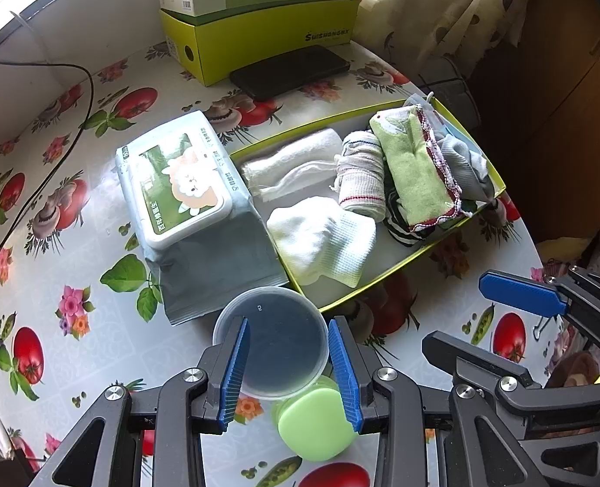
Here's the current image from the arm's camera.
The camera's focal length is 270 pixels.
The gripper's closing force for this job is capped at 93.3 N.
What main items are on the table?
Wipes pack, box of rolled fabric items, clear plastic container, green round object, dark flat device
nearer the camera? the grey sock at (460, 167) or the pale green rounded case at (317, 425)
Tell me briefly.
Pretty sure it's the pale green rounded case.
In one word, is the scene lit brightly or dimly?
Brightly
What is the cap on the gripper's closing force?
The closing force is capped at 93.3 N.
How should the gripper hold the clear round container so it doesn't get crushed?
Gently, by opposite sides
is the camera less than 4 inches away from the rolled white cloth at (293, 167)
no
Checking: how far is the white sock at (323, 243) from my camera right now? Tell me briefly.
Estimated at 7.7 inches.
